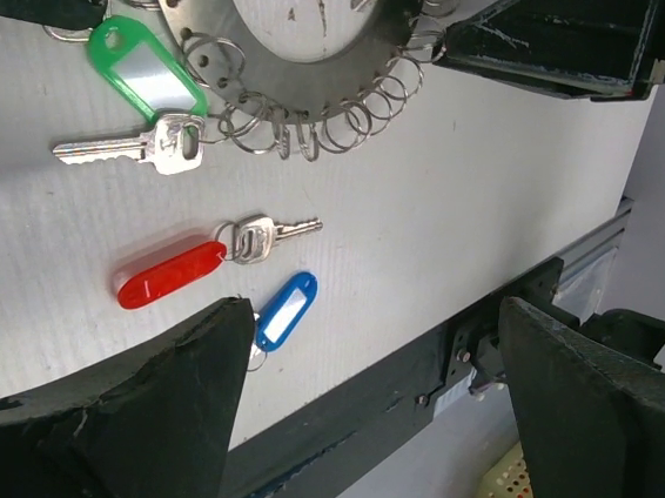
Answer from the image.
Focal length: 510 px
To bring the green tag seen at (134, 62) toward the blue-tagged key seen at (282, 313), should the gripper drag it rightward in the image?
yes
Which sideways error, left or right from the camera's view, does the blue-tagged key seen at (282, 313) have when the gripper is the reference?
left
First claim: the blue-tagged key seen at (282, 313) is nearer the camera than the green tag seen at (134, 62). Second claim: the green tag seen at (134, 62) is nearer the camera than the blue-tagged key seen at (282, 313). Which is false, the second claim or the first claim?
the first claim
